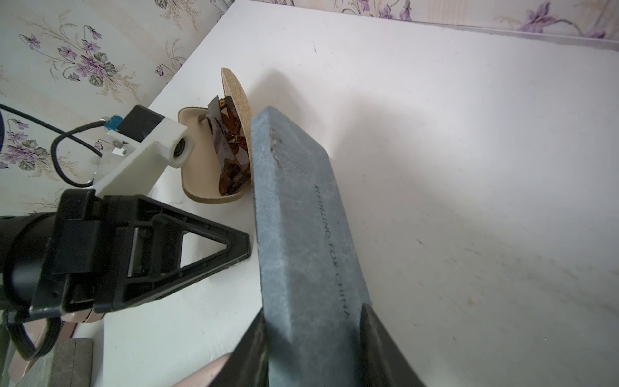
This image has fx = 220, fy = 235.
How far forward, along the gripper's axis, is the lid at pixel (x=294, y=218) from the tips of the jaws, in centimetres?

2.7

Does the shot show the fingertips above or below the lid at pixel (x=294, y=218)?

below

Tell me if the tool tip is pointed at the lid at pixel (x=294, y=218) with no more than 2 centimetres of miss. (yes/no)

no

